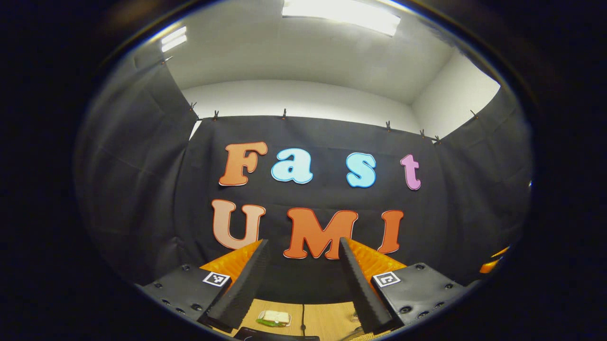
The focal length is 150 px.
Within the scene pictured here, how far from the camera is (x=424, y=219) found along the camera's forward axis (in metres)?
0.674

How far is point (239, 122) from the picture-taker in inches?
36.25

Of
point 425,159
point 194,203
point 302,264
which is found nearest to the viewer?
point 302,264

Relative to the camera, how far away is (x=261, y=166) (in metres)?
0.802

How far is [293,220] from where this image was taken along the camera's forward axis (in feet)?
2.286

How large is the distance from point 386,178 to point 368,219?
28.3 centimetres

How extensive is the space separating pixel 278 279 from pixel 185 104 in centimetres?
131.3

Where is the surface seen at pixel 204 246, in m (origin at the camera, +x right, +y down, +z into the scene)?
(-0.561, 0.480, 0.616)

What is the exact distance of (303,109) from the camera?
66.68 inches

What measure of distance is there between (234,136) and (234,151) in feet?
0.450

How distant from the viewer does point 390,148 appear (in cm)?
85.1

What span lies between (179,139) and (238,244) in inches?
30.91

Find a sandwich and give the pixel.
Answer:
(274, 318)

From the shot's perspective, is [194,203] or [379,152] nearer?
[194,203]

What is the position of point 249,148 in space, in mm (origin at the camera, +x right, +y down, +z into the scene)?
(-317, -154, 839)

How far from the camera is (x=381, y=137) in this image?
0.891 metres

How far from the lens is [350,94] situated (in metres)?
1.852

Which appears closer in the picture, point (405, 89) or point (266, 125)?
point (266, 125)
